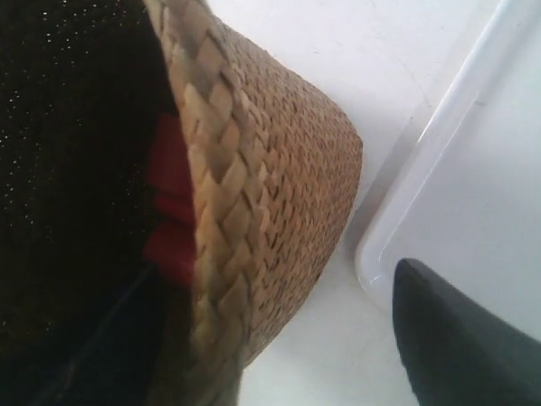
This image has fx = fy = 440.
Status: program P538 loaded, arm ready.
Give me the range from the camera to the spot at (339, 376). Tell me briefly.
Roughly 33 cm.
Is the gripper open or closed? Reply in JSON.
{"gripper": "open"}
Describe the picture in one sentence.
A close-up shows the rim and side of a tan woven container with something red inside, next to a whitish tray on a pale surface, with dark gripper fingers at the bottom.
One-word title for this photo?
Basketry
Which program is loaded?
The loaded program is P538.
What distance separates the spot at (354, 30) from the camera? Tell me briefly.
Roughly 31 cm.
